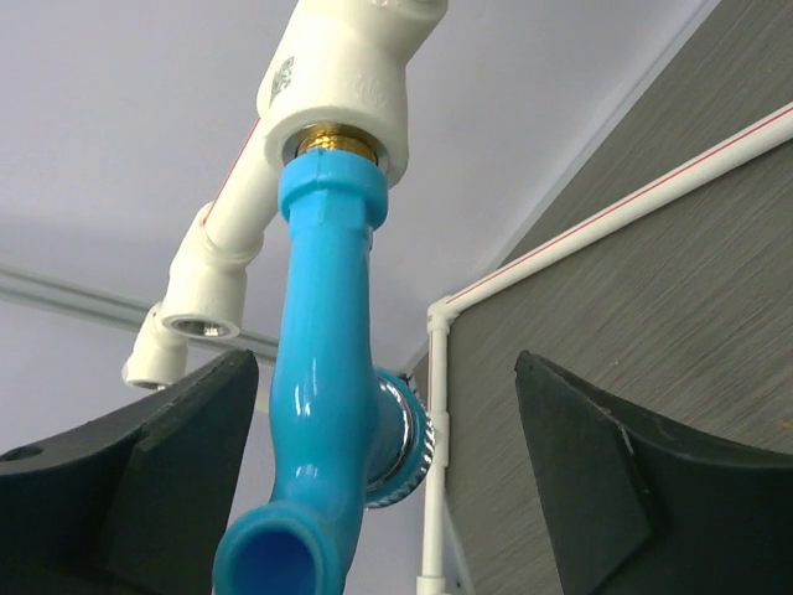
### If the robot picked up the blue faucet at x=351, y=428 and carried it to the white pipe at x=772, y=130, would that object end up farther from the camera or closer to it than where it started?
Farther.

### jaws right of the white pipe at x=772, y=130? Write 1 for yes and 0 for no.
0

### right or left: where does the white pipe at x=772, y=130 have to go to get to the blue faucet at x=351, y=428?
Left.

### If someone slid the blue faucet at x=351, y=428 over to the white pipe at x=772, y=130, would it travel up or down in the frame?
Up.

